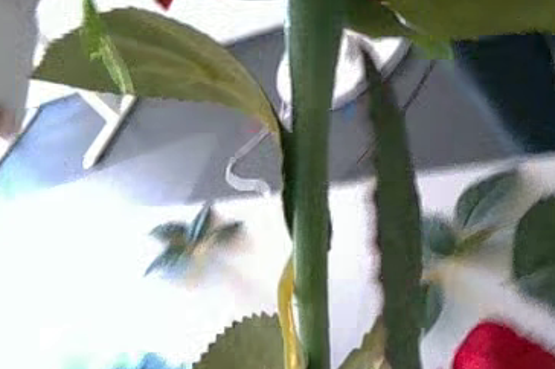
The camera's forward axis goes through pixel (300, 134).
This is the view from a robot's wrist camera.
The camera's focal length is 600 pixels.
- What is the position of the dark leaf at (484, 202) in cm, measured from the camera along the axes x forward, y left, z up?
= [48.3, -14.8, -5.4]
